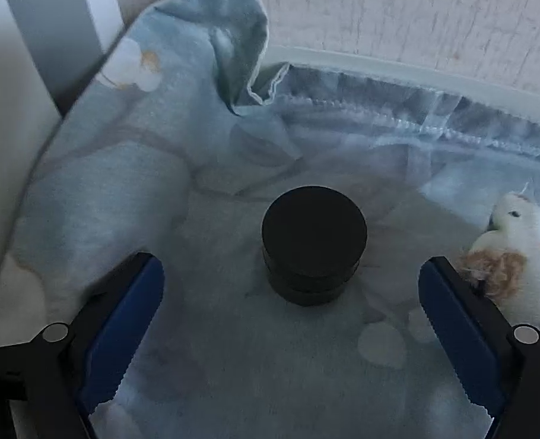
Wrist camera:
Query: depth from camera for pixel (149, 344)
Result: roughly 15.2 cm
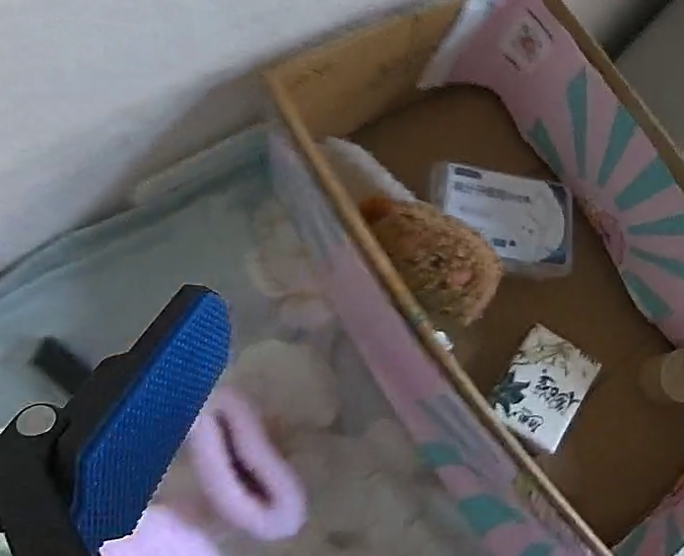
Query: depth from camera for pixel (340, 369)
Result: roughly 35.7 cm
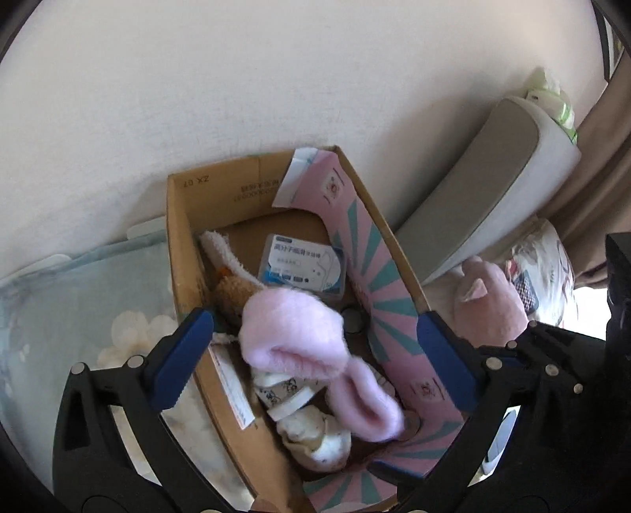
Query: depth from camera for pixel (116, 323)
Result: roughly 20.9 cm
